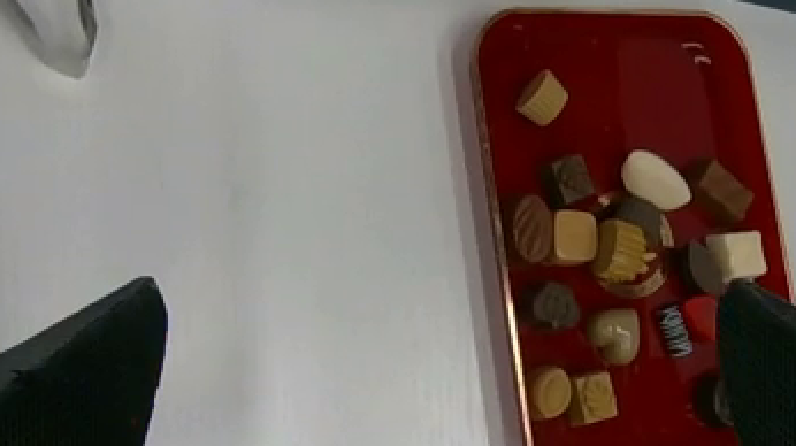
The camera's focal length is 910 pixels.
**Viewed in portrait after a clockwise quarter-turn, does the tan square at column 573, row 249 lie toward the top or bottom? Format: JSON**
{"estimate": "bottom"}

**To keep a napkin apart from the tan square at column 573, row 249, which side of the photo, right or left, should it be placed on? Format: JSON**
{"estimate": "left"}

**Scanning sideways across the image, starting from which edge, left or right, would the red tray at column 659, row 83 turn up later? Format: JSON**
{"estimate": "left"}

